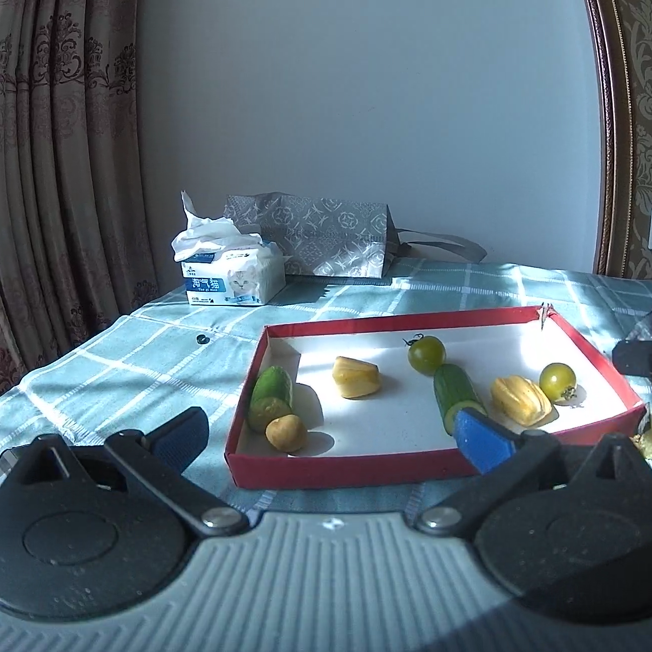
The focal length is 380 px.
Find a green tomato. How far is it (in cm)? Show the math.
Pixel: (427, 354)
Opposite edges: (411, 367), (437, 339)
Apparent size = sqrt((437 - 411)**2 + (367 - 339)**2) = 38 px
Actual size ~ 3.5 cm
Distance from the camera = focal length * actual size / apparent size = 380 * 3.5 / 38 = 35.0 cm
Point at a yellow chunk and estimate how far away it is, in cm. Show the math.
Pixel: (354, 377)
Opposite edges: (332, 374), (380, 385)
Apparent size = sqrt((380 - 332)**2 + (385 - 374)**2) = 49 px
Actual size ~ 4.3 cm
Distance from the camera = focal length * actual size / apparent size = 380 * 4.3 / 49 = 33.3 cm
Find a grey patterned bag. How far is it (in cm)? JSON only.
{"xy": [323, 241], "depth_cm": 59.0}
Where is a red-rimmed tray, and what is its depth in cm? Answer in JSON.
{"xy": [344, 475], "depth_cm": 22.4}
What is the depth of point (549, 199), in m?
0.687
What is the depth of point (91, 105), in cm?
74.6
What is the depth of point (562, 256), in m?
0.720
